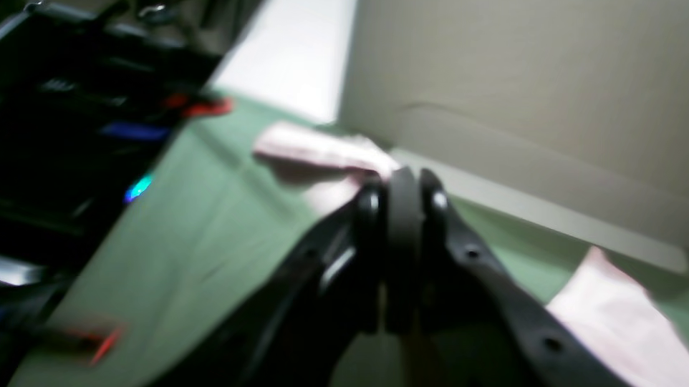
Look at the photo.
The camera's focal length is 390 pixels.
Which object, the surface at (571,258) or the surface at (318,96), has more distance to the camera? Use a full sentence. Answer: When the surface at (571,258) and the surface at (318,96) are compared by camera distance, the farther is the surface at (318,96).
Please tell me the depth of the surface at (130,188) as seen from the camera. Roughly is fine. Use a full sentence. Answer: As far as I can tell, the surface at (130,188) is 560mm from the camera.
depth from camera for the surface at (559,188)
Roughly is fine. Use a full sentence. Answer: The surface at (559,188) lies at roughly 620mm from the camera.
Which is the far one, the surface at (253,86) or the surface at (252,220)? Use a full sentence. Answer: Out of the surface at (253,86) and the surface at (252,220), the one further from the camera is the surface at (253,86).
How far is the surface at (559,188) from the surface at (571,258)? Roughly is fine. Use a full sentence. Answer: Going straight from the surface at (559,188) to the surface at (571,258) covers 120mm.
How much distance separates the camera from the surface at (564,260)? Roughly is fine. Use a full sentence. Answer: Along the camera's viewing axis, the surface at (564,260) is 574mm out.
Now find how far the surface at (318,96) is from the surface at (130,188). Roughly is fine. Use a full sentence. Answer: Measured point to point, the surface at (130,188) and the surface at (318,96) are 338mm apart.
